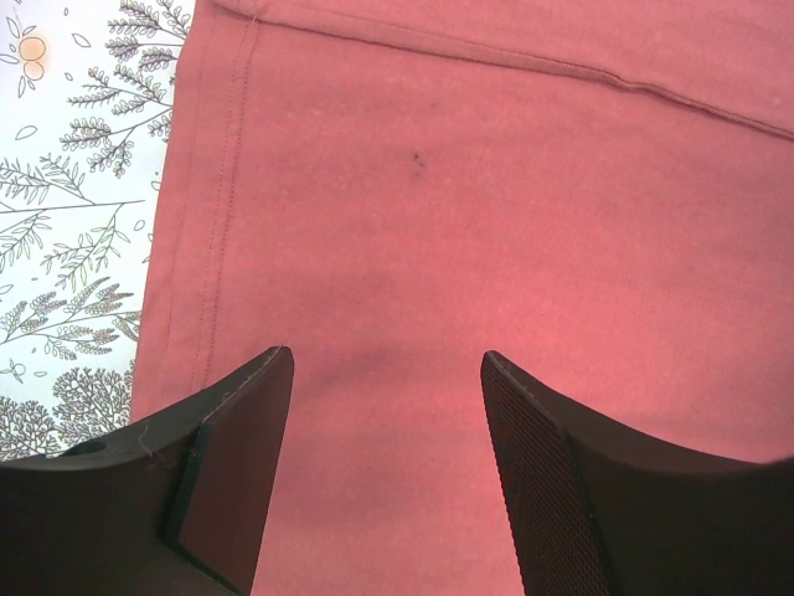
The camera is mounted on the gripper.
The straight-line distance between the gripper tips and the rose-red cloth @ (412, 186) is 10.2 cm.
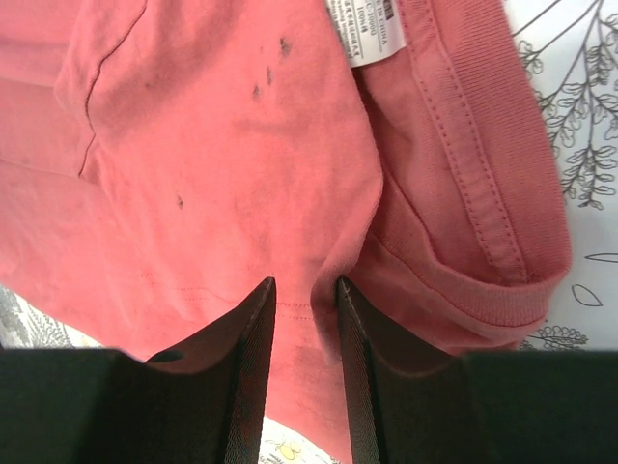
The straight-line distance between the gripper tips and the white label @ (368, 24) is 9.2 cm.
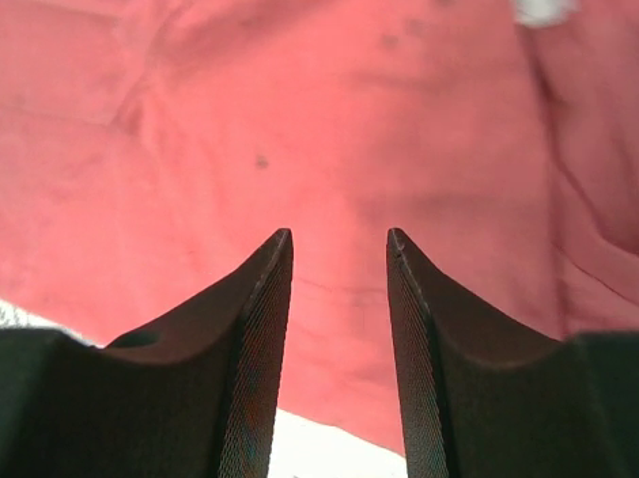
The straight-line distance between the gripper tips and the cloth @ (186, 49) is 12.3 cm.
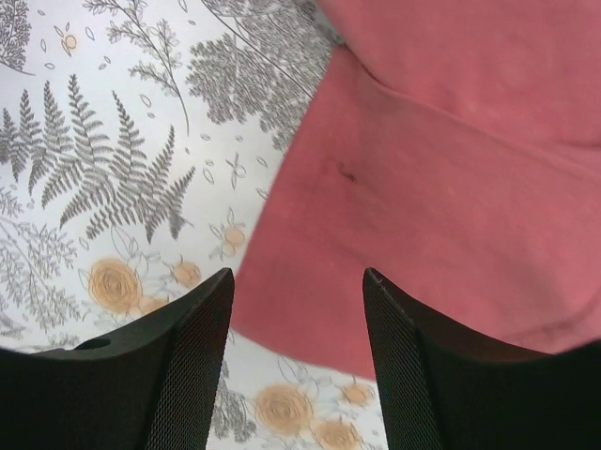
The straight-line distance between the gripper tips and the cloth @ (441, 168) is 8.6 cm.
